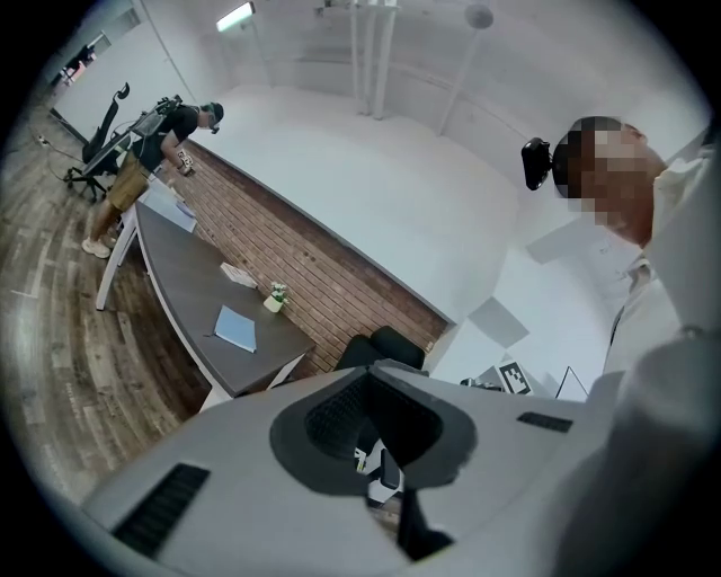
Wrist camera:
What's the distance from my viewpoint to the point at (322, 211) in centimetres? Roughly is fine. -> 113 centimeters
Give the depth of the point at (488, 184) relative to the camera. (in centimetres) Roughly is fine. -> 125 centimeters
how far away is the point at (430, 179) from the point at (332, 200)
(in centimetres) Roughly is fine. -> 82 centimeters
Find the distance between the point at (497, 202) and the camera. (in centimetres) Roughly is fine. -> 121 centimeters
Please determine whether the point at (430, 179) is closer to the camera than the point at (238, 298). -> no
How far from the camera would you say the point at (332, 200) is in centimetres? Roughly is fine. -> 115 centimeters
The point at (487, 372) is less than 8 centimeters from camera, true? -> no
